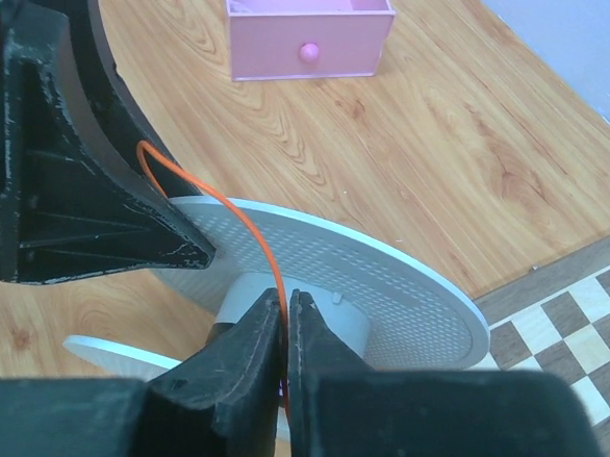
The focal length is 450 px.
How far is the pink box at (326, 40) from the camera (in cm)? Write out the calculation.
Actual size ≈ 14.6 cm
Edge pixels: (230, 40), (384, 40)
Size in the image = 384 − 230 = 154 px
Distance from the camera = focal length × actual size / size in the image = 450 × 14.6 / 154 = 42.7 cm
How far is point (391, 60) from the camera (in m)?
0.480
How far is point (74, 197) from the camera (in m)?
0.154
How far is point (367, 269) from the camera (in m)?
0.175
